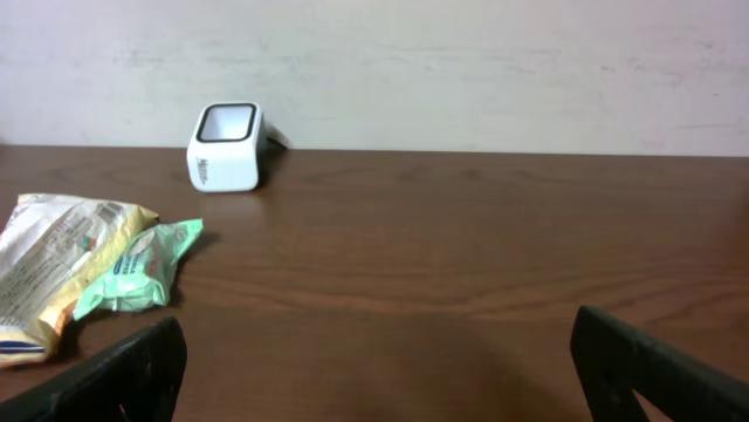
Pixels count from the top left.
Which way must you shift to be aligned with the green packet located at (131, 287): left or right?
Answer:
left
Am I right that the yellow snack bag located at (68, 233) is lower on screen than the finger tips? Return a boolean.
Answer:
false
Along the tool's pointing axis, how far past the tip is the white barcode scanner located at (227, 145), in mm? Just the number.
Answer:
388
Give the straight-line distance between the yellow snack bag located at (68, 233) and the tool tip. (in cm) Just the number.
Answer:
35.8
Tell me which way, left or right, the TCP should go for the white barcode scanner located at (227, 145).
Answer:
left
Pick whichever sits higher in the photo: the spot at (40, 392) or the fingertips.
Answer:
the fingertips
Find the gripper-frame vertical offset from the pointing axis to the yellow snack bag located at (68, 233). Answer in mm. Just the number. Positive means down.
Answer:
86
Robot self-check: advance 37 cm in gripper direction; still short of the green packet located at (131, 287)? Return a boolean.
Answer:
false
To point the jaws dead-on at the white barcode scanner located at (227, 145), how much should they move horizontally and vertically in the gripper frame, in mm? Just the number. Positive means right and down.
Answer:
-181, 52
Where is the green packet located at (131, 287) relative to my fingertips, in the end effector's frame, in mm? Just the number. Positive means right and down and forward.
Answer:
-194, 112, 177
